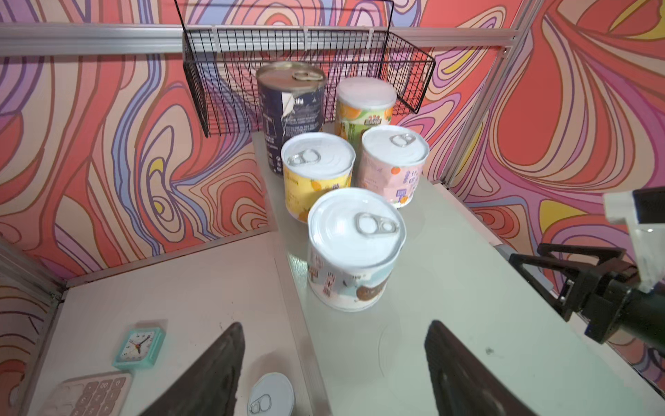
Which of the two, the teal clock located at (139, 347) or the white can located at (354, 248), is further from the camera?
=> the teal clock
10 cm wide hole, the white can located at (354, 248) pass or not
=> yes
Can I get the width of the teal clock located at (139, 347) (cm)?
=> 7.2 cm
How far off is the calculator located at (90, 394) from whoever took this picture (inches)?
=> 15.8 in
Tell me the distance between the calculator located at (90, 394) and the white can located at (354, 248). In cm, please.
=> 56.9 cm
